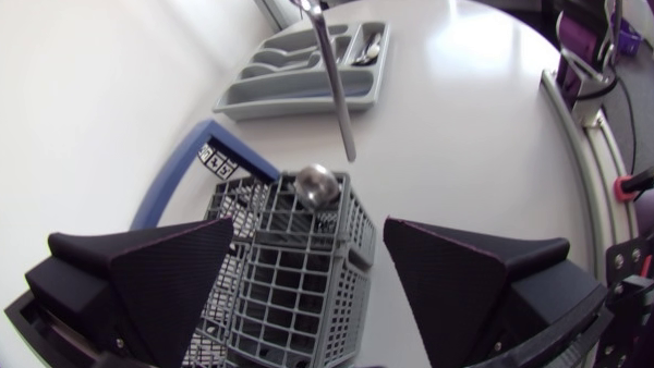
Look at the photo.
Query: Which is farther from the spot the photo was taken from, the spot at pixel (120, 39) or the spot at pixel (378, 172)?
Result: spot at pixel (120, 39)
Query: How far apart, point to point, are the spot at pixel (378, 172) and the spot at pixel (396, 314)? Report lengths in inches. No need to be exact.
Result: 7
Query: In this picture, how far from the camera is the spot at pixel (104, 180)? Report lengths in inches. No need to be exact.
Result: 17
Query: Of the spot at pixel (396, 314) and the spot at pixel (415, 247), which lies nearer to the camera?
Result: spot at pixel (415, 247)
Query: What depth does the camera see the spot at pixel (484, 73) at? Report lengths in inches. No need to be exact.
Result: 13
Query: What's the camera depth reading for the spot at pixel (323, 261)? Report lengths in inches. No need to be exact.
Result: 7
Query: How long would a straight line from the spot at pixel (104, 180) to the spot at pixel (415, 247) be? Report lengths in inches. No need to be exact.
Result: 28
